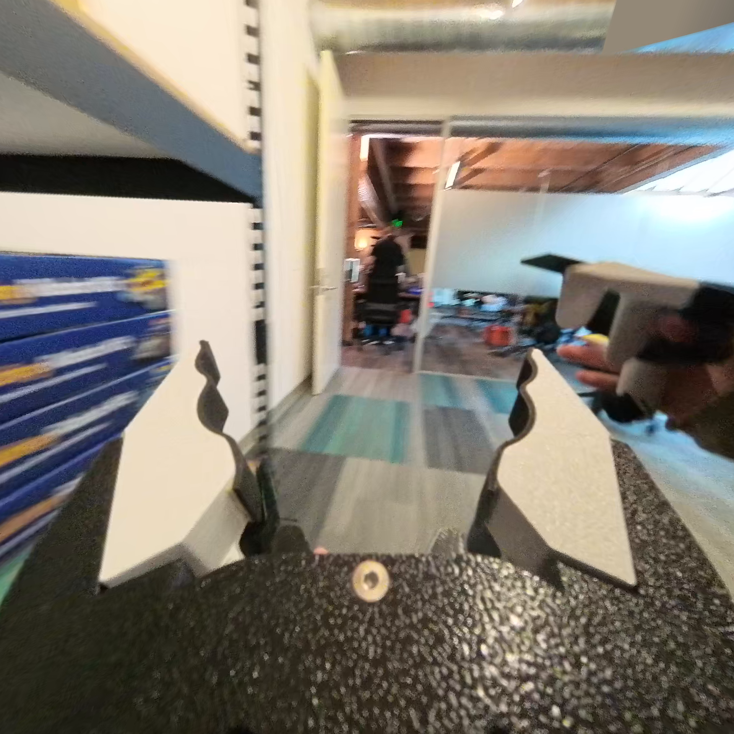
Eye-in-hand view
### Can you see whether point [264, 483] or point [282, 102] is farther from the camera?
point [282, 102]

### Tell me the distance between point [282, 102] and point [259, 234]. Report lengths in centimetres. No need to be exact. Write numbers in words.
one hundred ninety-one centimetres

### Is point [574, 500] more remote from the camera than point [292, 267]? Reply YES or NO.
NO

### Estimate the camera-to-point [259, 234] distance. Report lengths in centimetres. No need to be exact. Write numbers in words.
forty-seven centimetres

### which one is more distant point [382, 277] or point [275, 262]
point [382, 277]

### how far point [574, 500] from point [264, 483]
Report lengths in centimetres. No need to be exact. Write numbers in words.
fifty centimetres

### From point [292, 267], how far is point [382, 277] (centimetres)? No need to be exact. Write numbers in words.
two hundred thirteen centimetres

